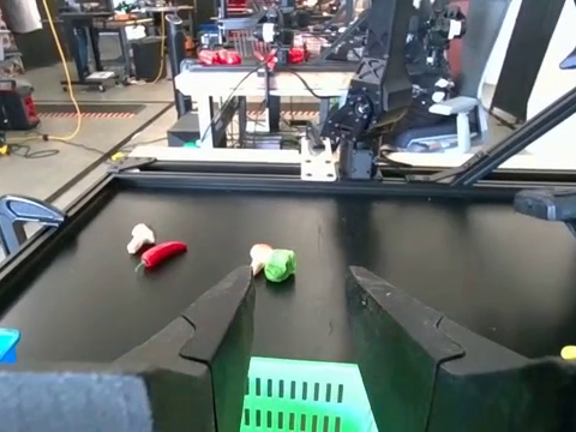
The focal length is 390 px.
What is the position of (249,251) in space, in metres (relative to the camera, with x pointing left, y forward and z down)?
(0.044, 0.428, 0.039)

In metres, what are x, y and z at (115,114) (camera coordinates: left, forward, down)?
(1.820, 4.007, -1.070)

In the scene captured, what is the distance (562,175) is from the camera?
579 millimetres

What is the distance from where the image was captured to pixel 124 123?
376.0 cm

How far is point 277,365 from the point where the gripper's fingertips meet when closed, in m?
0.133

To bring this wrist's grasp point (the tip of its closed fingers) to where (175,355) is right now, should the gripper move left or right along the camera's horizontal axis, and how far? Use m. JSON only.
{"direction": "left", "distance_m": 0.022}

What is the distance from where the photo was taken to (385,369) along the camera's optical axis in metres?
0.079

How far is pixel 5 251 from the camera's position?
466 millimetres

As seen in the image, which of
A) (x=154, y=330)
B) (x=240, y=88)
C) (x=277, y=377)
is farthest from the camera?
(x=240, y=88)

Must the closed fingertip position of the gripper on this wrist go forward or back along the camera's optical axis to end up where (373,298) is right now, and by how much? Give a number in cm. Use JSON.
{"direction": "back", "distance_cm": 2.6}

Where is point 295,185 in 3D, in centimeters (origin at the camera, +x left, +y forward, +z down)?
(-1.0, 55.9, -4.4)

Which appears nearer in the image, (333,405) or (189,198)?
(333,405)

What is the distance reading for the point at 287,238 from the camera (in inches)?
17.79

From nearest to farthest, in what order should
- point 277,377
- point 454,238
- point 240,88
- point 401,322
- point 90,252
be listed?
point 401,322, point 277,377, point 90,252, point 454,238, point 240,88

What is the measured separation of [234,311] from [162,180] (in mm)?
527

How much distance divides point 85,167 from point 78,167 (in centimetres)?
5.7

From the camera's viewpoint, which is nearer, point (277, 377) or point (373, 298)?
point (373, 298)

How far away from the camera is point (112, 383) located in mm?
33

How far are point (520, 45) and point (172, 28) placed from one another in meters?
3.060

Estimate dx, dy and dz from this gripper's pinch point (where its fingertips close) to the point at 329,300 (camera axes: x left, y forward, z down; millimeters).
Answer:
(-33, 248, 58)

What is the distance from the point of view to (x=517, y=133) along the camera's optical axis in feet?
1.710

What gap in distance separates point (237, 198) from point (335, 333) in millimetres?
270

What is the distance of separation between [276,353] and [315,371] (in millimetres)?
81

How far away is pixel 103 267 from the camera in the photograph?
395 mm

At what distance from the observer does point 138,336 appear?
0.313 metres

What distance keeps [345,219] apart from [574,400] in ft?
1.504

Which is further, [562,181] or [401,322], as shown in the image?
[562,181]
